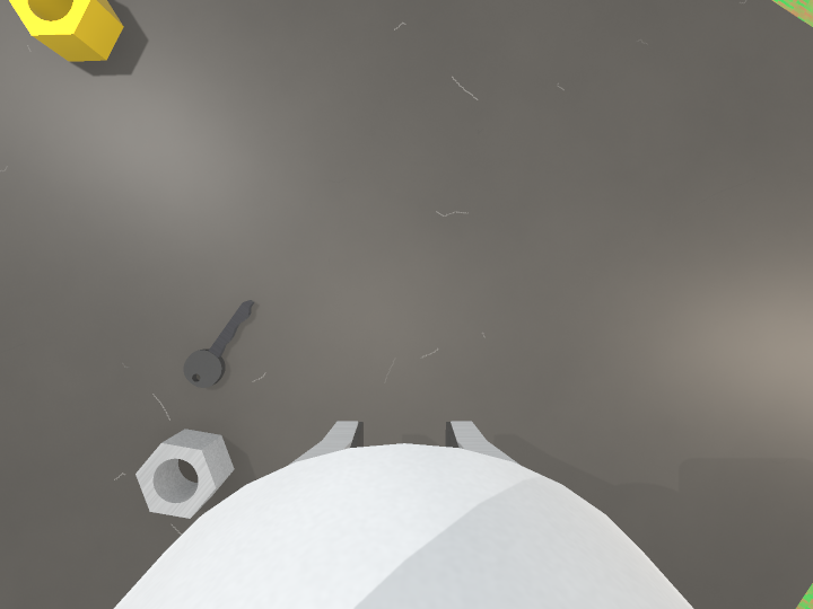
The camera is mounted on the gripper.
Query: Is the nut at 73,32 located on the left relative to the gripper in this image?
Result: yes
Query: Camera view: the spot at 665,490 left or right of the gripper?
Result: right
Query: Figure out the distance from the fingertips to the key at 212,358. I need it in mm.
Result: 102 mm
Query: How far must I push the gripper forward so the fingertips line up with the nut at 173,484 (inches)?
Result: 0.9 in
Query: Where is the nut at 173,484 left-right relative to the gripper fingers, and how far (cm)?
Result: 11.2 cm to the left
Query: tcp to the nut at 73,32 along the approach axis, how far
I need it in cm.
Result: 2.1 cm
